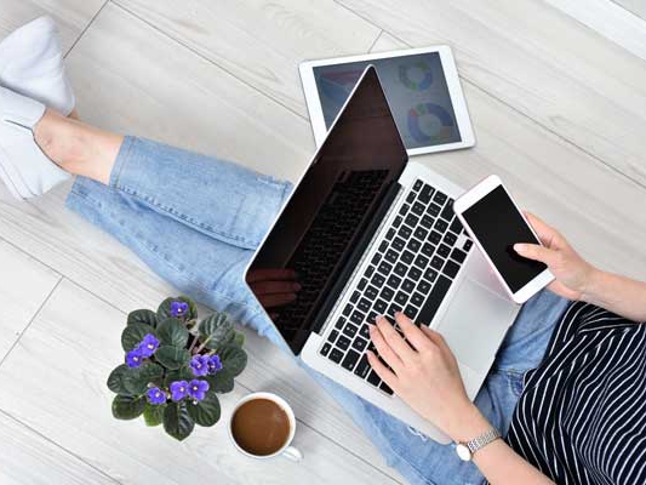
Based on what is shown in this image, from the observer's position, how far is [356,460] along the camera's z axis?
1.23 metres

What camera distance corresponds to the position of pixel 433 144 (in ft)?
4.37

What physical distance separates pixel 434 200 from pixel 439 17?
52 centimetres

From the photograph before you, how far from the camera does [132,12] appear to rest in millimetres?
1318

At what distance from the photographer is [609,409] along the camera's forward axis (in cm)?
89

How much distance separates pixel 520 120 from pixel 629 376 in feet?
2.05

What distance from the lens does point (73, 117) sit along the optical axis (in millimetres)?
1228

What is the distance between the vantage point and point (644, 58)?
1.43 metres

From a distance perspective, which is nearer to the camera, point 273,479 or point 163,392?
point 163,392

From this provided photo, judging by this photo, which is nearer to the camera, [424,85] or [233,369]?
[233,369]

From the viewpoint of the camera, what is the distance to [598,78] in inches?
55.8

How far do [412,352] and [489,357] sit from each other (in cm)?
14

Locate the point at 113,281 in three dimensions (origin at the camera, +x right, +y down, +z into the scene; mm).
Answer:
(-372, 70, 1235)

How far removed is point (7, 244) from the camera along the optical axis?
1.22 metres

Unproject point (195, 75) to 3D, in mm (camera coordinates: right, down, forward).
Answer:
(-241, -315, 1322)

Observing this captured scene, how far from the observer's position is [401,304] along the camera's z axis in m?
1.04

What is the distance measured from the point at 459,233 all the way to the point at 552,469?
0.35 m

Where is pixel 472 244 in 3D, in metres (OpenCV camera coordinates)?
(0.22, 0.00, 1.06)

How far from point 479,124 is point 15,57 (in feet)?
2.78

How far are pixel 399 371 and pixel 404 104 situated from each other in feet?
1.90
